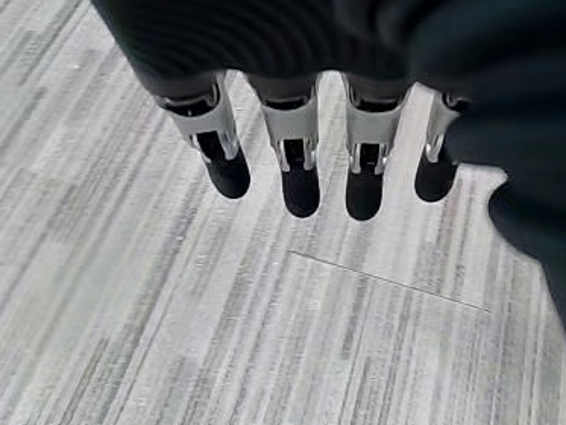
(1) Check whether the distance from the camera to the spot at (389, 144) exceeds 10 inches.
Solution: no
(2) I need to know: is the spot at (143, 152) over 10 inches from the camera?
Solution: yes
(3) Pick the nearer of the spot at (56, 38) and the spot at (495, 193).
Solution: the spot at (495, 193)
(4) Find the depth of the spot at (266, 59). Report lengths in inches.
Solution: 3.3 inches
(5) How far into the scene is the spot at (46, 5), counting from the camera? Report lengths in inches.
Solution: 32.1 inches
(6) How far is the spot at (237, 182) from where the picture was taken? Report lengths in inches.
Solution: 7.3 inches
